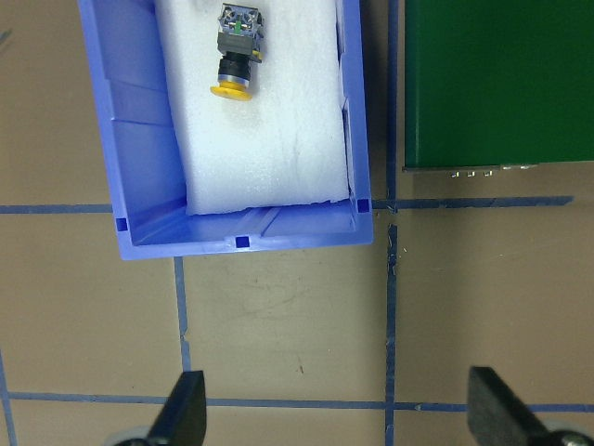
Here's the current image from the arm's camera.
Please determine whether point 419,360 is closer to the camera than point 426,92. (Y/N) N
For this image, determine the depth of point 76,186. [cm] 48
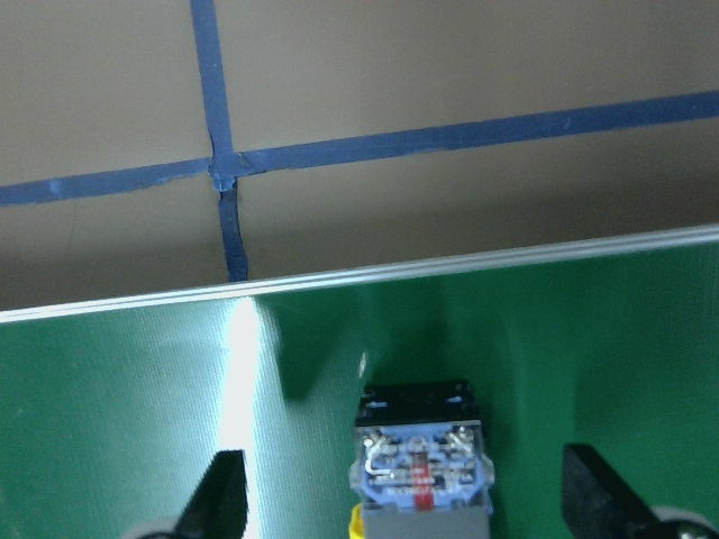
Please determine whether point 428,243 is closer to the camera than point 112,383. (Y/N) N
For this image, determine the depth of point 65,411. [cm] 17
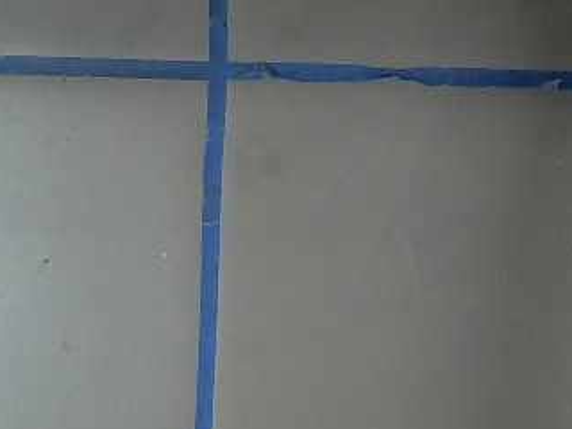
For this image, determine the depth of point 372,333. [cm] 49
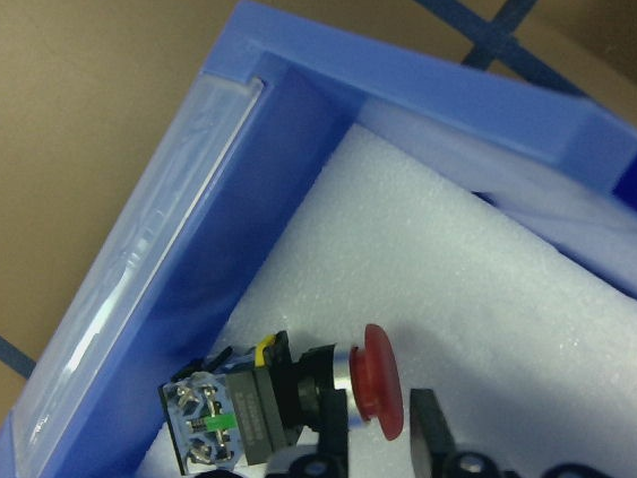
For this image, determine the depth of point 153,90. [cm] 23
